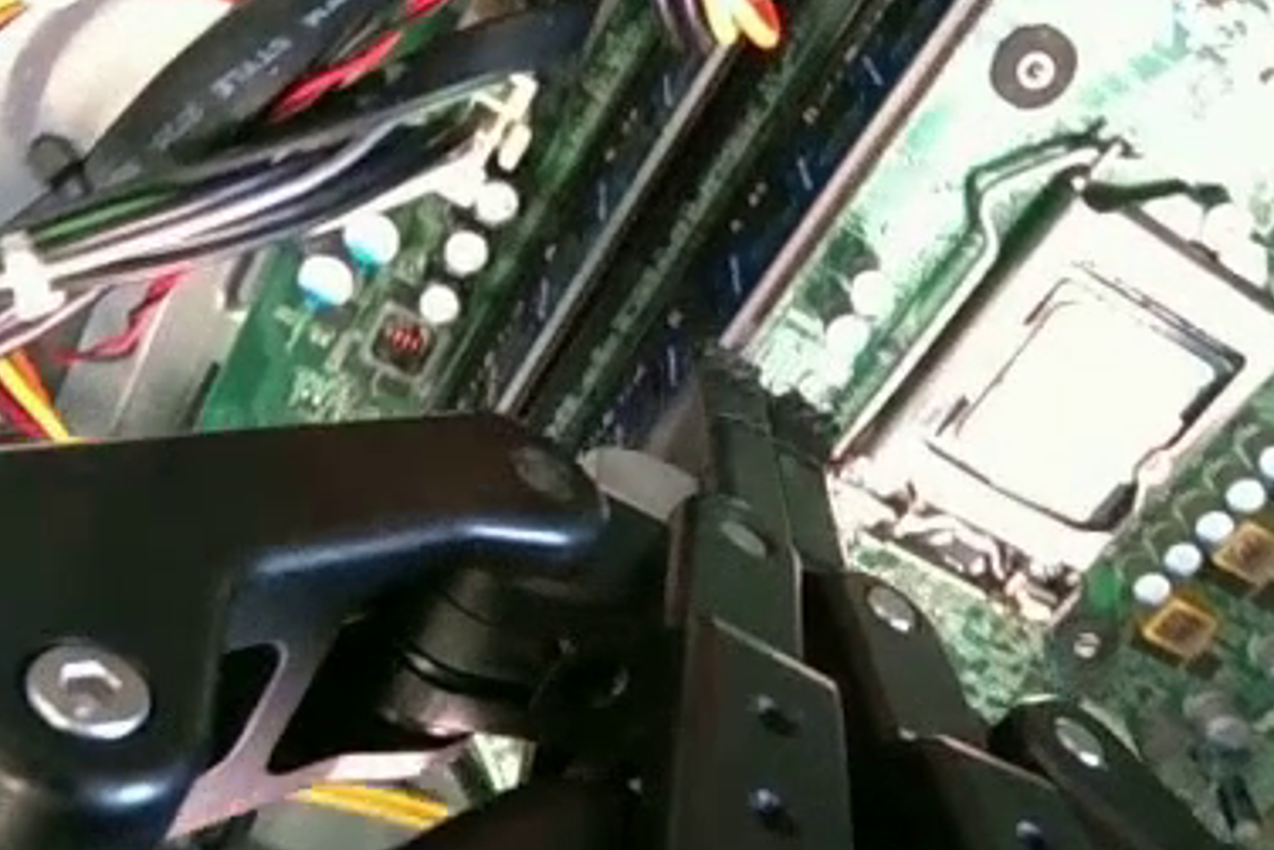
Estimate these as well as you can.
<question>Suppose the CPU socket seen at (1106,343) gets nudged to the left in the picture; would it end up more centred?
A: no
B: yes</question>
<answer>B</answer>
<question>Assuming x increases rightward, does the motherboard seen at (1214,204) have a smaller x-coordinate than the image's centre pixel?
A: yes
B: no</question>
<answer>B</answer>
